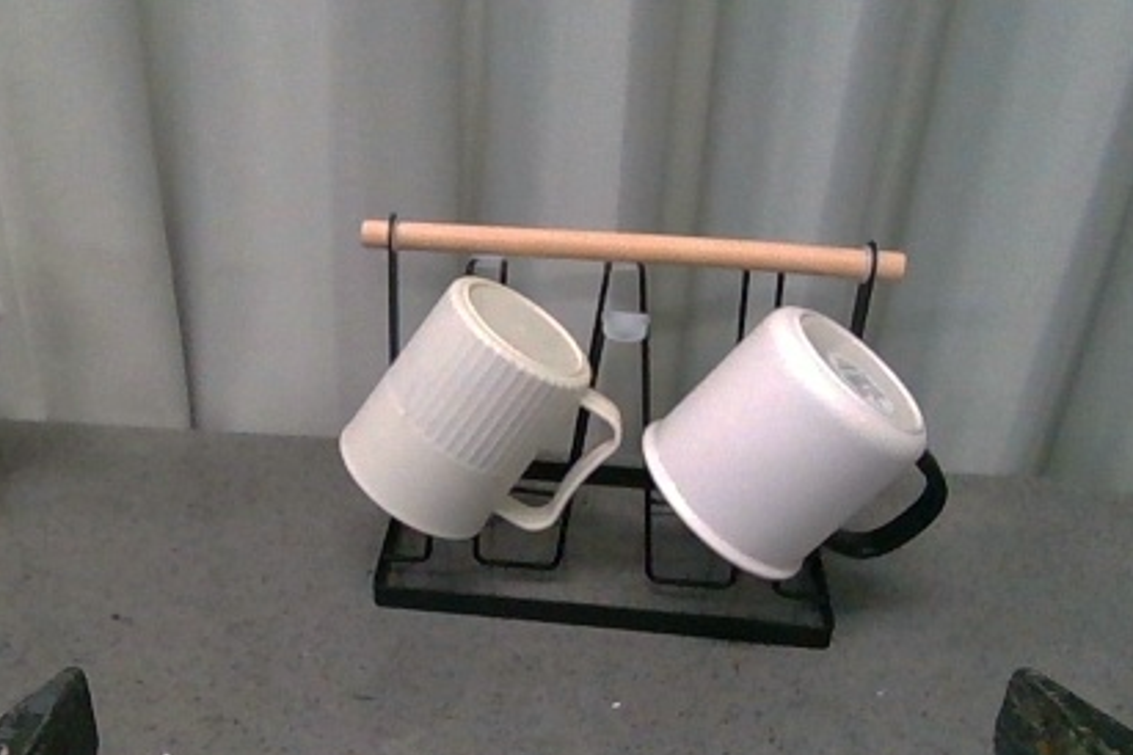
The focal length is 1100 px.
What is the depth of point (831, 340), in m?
0.475
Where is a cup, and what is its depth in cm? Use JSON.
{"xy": [803, 425], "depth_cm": 44.1}
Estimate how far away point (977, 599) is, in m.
0.557
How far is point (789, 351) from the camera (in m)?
0.448
